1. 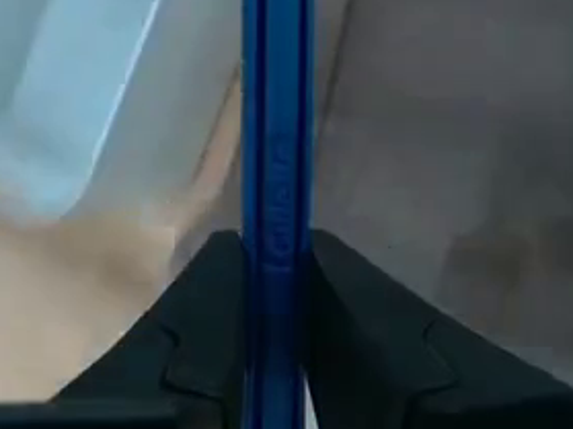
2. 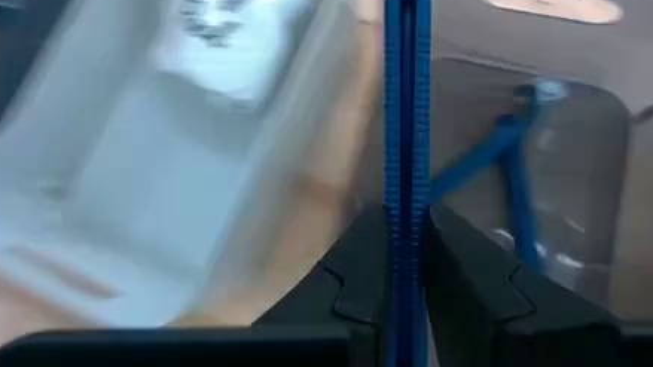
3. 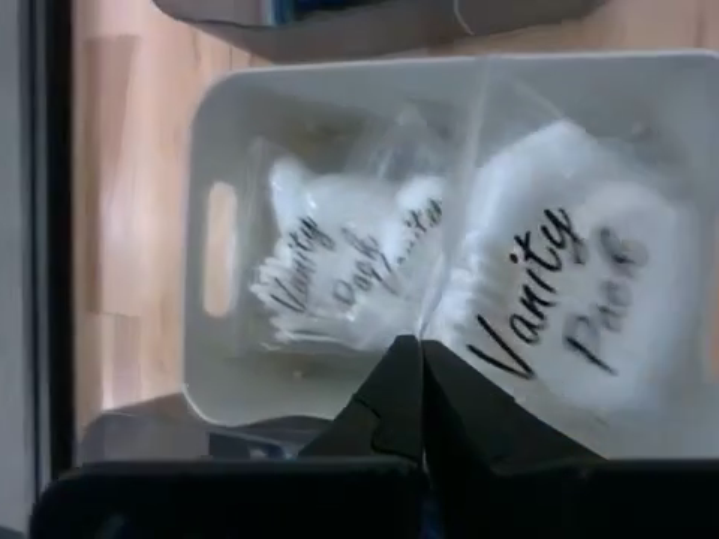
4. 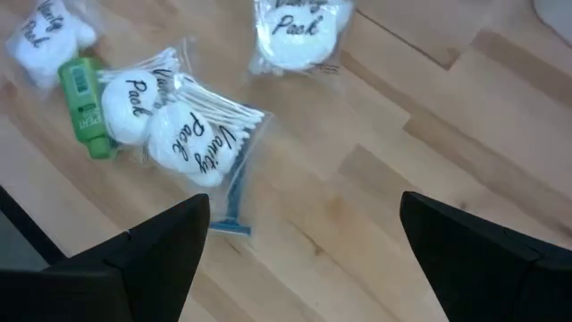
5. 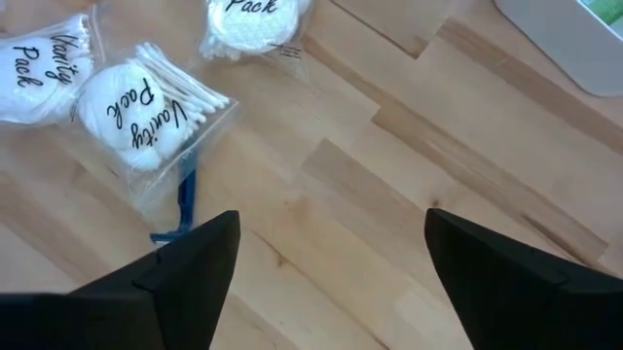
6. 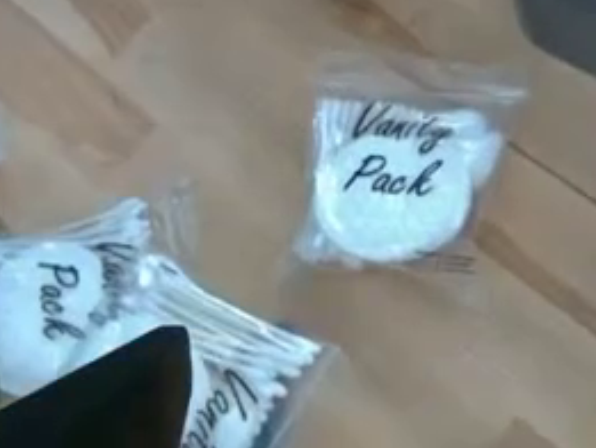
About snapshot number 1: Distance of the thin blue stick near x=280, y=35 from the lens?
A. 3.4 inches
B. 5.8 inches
A.
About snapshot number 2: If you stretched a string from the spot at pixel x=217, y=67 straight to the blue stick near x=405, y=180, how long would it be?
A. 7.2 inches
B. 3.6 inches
A.
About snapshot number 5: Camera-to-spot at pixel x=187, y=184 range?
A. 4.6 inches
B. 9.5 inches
B.
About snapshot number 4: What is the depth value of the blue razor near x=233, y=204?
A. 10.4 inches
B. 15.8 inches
A.
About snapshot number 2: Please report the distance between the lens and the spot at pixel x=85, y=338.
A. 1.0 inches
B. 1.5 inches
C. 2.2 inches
B.
